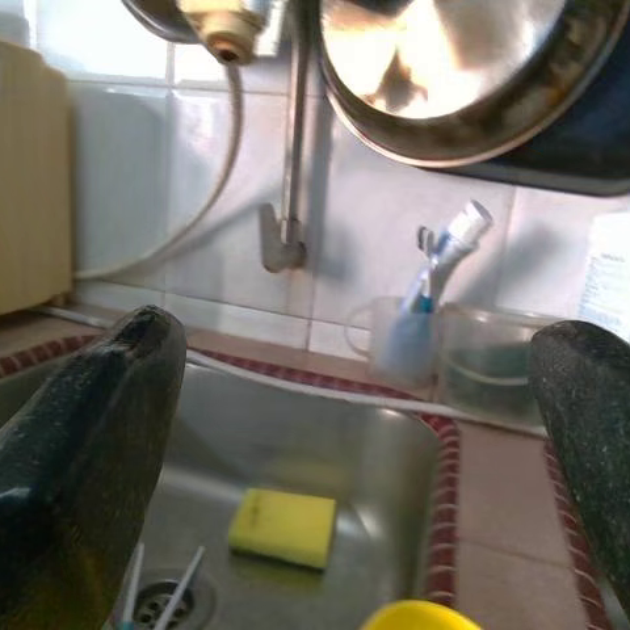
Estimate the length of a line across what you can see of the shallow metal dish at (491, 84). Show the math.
True size ≈ 22.6 cm
Endpoints: (327, 84), (586, 84)
Size in the image = 586 - 327 = 259 px
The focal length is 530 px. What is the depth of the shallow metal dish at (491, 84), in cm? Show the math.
Distance from the camera = focal length * true size / size in the image = 530 * 22.6 / 259 = 46.2 cm
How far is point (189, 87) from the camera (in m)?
0.59
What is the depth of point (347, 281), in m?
0.58
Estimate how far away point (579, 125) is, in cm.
44.2
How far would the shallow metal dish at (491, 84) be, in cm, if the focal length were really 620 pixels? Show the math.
Distance from the camera = focal length * true size / size in the image = 620 * 22.6 / 259 = 54.1 cm
